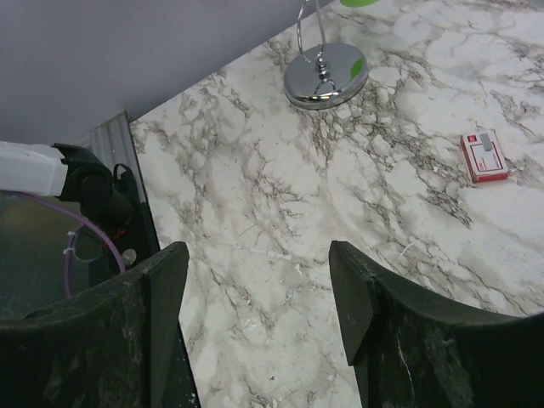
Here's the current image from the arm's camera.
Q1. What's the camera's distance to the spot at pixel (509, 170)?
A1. 0.40m or so.

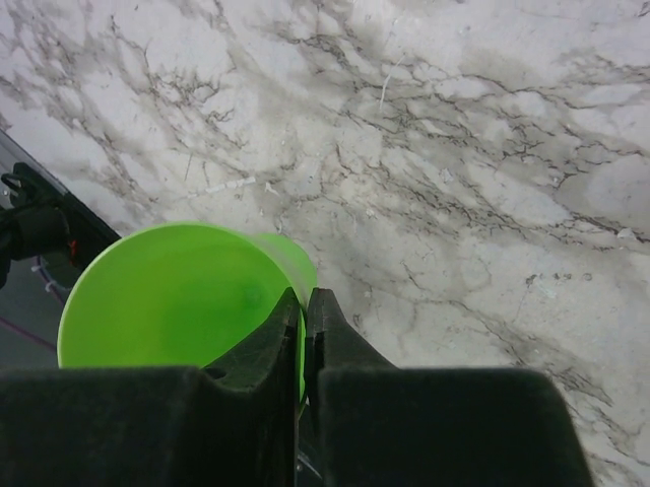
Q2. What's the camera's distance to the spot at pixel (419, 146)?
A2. 0.30m or so.

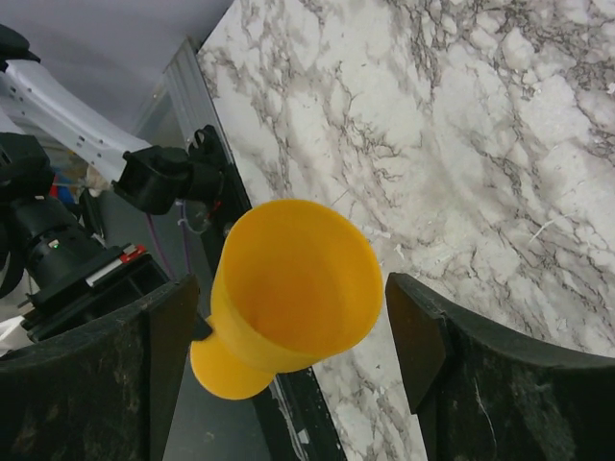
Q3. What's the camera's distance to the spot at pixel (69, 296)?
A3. 0.28m or so.

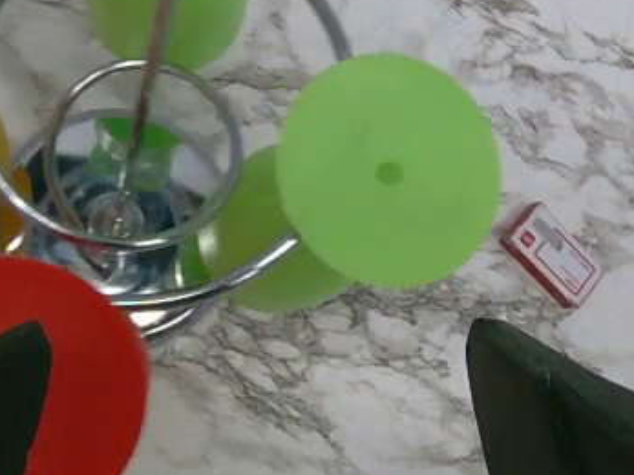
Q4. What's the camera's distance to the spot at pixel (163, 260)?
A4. 0.42m or so.

